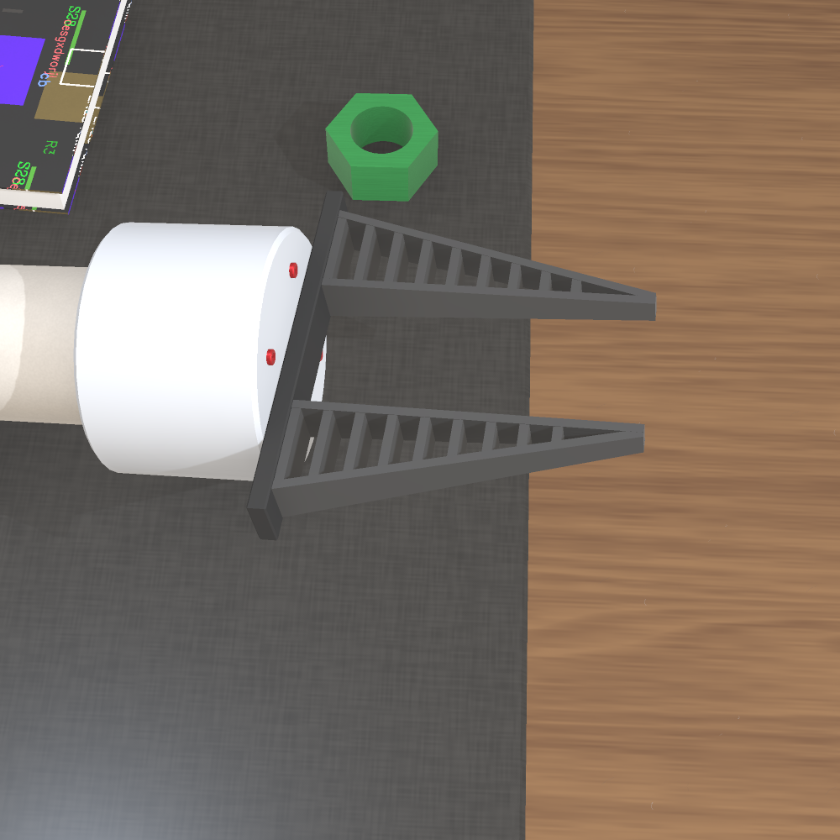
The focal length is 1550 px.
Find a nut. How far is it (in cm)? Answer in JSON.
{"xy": [376, 126], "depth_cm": 62.9}
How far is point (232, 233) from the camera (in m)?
0.478
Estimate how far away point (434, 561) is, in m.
0.536
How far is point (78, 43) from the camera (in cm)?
64.8
